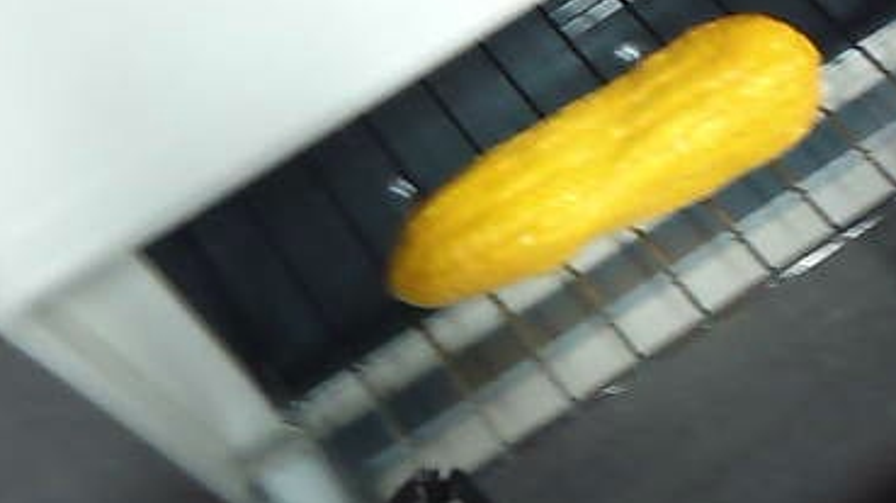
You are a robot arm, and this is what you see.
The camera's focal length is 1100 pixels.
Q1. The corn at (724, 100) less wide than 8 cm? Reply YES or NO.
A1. YES

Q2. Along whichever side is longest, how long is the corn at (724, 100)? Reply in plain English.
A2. It measures roughly 13.3 cm.

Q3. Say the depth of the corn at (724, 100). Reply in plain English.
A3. Approximately 29.0 cm.

